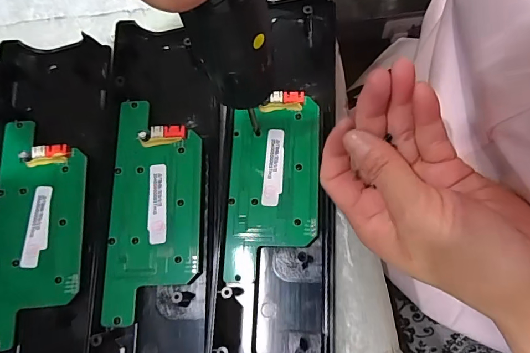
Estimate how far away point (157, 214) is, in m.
0.228
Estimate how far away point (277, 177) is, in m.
0.238
